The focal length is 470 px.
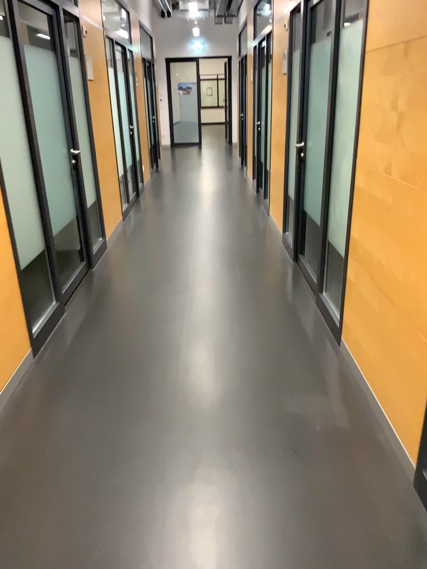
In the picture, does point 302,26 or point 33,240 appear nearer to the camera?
point 33,240

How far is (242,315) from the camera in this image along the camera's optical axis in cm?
325

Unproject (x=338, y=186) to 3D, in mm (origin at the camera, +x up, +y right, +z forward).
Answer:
(530, 727, 2740)

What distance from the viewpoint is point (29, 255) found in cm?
264

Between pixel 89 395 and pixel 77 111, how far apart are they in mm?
2734

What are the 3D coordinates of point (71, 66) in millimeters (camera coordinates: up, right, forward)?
(1817, -1214, 4062)

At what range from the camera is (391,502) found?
173 cm

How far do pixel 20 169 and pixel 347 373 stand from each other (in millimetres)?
2088

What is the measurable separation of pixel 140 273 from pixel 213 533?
268cm

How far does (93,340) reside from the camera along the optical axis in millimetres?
2986

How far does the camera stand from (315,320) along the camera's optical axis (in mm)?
3150

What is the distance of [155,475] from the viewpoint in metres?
1.89

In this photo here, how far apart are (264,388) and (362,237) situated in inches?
35.5

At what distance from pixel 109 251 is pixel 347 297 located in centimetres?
270

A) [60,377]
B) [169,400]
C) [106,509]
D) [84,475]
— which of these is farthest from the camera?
[60,377]

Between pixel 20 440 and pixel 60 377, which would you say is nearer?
pixel 20 440

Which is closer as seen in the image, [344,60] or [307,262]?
[344,60]

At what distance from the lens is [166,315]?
10.8ft

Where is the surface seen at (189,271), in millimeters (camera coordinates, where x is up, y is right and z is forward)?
(61, -203, 4078)

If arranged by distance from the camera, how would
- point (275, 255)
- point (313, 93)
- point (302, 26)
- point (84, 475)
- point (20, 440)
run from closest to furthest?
point (84, 475) < point (20, 440) < point (313, 93) < point (302, 26) < point (275, 255)

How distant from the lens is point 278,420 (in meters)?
2.18

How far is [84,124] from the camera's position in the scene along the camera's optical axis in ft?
13.9

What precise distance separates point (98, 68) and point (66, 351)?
299 cm
